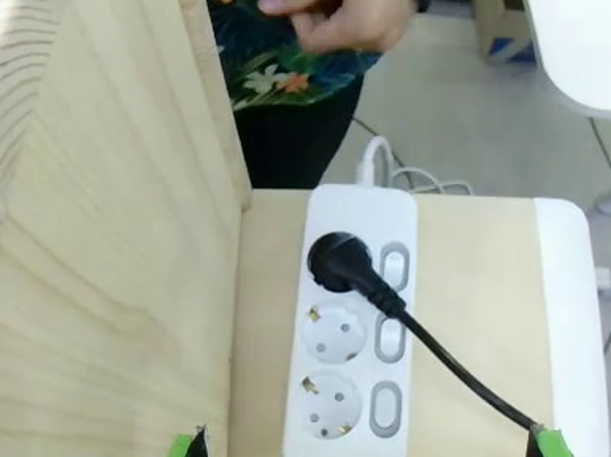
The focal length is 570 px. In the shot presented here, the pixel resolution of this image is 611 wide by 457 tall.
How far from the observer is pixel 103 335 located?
15.6 centimetres

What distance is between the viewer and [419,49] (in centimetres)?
170.5

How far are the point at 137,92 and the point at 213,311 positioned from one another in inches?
6.25

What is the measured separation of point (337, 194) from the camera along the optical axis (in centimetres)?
36.5

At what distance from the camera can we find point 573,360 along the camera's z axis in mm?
352

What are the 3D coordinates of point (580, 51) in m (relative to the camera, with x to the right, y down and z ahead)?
(0.288, -0.196, 0.549)

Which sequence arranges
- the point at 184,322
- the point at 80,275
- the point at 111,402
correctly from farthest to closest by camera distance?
the point at 184,322 → the point at 111,402 → the point at 80,275

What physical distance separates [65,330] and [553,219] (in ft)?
1.176

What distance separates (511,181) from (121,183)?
4.847 feet

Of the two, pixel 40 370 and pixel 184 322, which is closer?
pixel 40 370

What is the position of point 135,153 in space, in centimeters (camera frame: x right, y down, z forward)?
(-5.5, -2.5, 18.0)

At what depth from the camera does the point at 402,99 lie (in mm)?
1627

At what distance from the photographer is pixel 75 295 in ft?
0.449

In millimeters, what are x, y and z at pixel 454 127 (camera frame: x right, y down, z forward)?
(417, -291, 1580)

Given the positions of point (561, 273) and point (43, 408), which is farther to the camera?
point (561, 273)

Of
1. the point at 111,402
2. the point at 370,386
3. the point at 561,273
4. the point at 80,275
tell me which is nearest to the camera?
the point at 80,275

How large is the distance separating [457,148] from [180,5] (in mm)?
1417

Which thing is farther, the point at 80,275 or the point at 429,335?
the point at 429,335

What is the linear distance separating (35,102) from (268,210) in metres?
0.294

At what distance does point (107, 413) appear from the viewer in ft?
0.516

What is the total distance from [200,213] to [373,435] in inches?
5.95

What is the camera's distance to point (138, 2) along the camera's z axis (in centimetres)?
17.1

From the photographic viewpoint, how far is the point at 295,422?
11.98 inches
